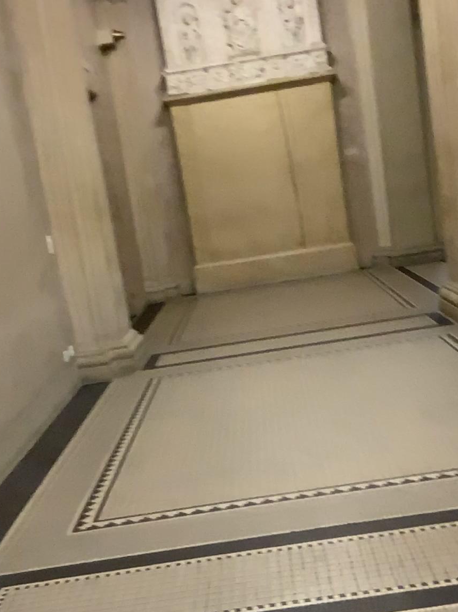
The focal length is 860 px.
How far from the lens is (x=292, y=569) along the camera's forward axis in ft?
10.3

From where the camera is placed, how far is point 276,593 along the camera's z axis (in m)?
2.96

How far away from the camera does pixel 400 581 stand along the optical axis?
9.67 feet

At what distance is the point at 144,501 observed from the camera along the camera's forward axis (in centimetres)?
405

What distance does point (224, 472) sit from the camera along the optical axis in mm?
4269

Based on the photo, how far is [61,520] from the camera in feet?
13.0
